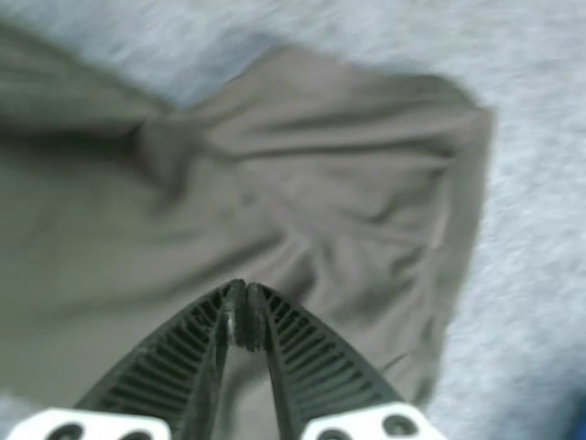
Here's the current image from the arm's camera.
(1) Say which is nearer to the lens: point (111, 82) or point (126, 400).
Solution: Point (126, 400).
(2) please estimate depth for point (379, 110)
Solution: 20.8 centimetres.
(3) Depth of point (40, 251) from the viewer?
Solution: 18.5 centimetres.
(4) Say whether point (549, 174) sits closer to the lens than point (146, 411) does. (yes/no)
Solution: No.
